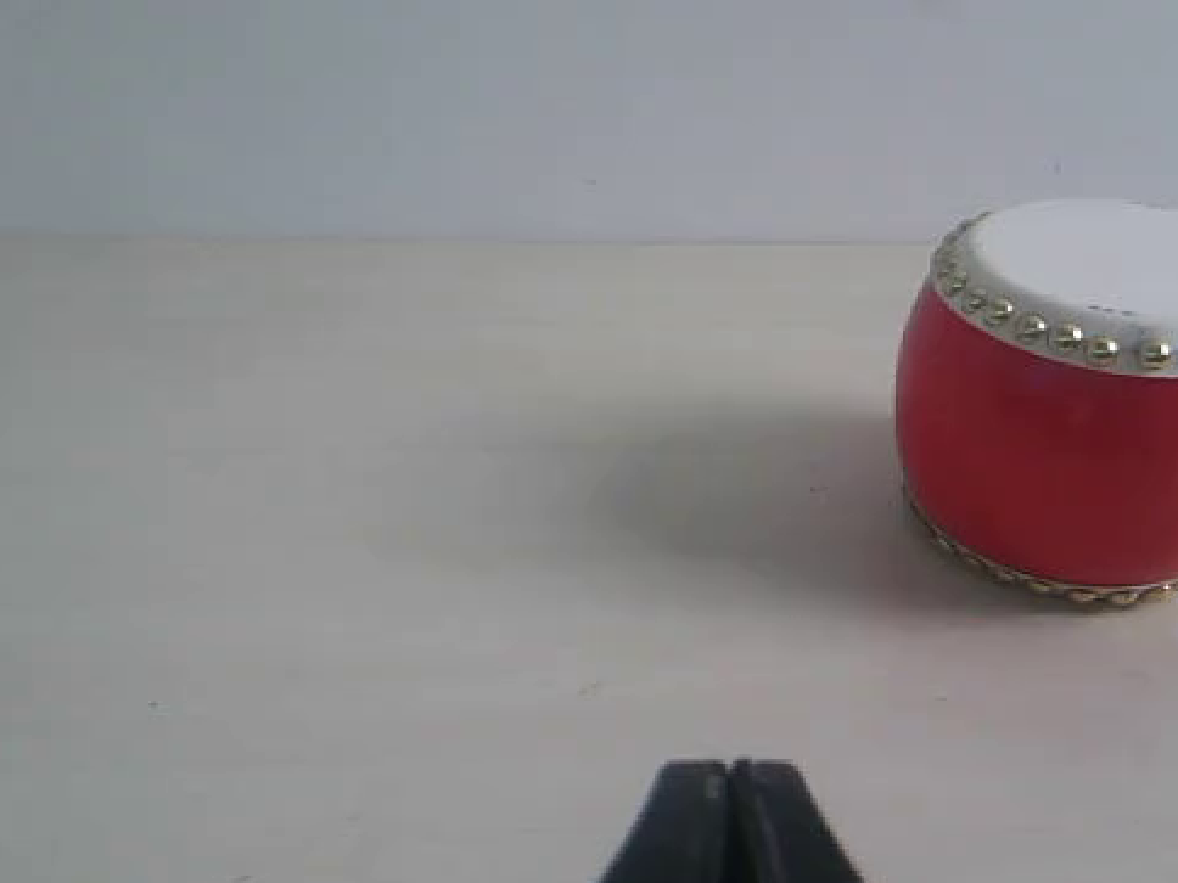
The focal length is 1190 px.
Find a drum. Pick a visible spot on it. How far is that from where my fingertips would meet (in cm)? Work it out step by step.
Where the fingertips would meet: pixel (744, 848), depth: about 12.0 cm
Drum: pixel (1098, 402), depth: about 35.6 cm
Forward = object depth - fingertip depth = 35.6 - 12.0 = 23.6 cm
Right of the fingertips: about 10.8 cm
Down from the fingertips: about -7.0 cm
Straight-line distance = sqrt(forward^2 + right^2 + down^2) = sqrt(23.6^2 + 10.8^2 + (-7.0)^2) = 26.9 cm
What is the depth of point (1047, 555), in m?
0.397
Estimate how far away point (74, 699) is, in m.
0.367
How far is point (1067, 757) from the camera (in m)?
0.355
